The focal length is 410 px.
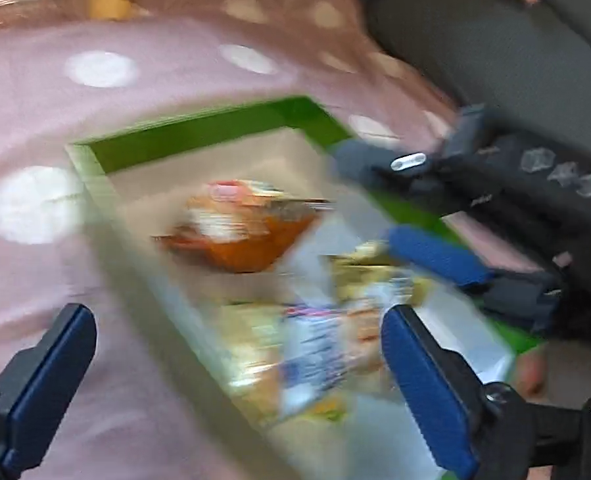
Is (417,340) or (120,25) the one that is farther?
(120,25)

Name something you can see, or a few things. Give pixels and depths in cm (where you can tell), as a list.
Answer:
- clear glass [12, 2]
- orange snack bag [242, 232]: 23.0 cm
- white-blue bag [308, 357]
- grey sofa [505, 35]: 63.8 cm
- green-rimmed white box [203, 120]: 25.7 cm

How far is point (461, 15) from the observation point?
0.669m

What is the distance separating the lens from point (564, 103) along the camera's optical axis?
1.983 feet

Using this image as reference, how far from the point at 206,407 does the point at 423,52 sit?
75.2 centimetres

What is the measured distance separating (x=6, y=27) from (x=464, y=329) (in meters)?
0.569

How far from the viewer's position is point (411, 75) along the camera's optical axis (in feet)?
2.366

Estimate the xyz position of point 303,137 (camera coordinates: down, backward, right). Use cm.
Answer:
(-8.7, -33.9, 0.8)

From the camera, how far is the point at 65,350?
87 mm

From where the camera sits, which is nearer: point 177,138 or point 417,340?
point 417,340

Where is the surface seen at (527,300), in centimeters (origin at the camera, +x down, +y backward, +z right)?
(2.9, -15.8, 10.4)

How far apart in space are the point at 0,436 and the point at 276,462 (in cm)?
11.7

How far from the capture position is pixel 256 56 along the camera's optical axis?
49.2cm

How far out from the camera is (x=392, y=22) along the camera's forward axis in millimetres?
728

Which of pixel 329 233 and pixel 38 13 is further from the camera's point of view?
pixel 38 13

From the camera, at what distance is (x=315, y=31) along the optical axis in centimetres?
66.2

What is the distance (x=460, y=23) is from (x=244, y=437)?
80.2 cm

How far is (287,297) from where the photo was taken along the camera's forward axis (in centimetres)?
27.4
